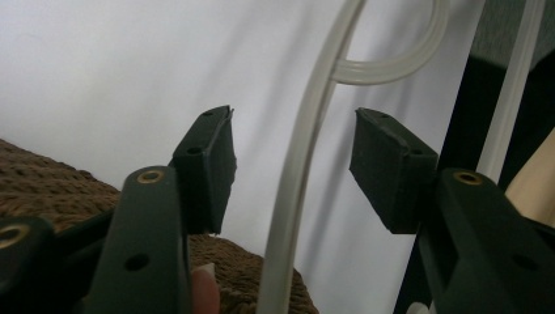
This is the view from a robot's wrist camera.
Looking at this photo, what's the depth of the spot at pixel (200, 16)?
26.3 centimetres.
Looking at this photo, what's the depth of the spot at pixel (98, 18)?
25.8 centimetres.
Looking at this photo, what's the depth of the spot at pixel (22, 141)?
23.3 centimetres.
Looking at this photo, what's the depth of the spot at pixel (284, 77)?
25.5 centimetres.
